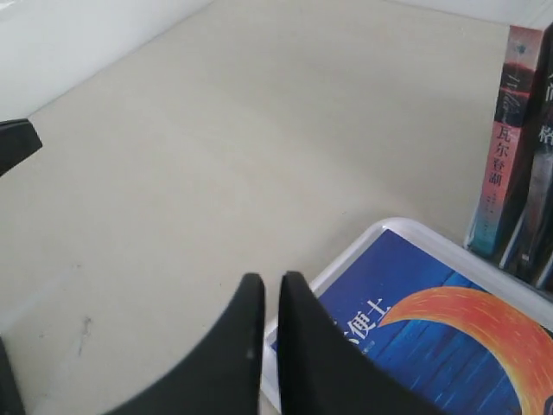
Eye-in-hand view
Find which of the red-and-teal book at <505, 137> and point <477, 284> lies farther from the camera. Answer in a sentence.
Point <477, 284> is farther.

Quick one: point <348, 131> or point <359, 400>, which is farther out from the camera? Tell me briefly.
Looks like point <348, 131>.

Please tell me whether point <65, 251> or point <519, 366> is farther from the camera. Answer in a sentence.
Point <65, 251> is farther.

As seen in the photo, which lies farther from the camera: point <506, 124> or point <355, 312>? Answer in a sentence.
The farther one is point <355, 312>.

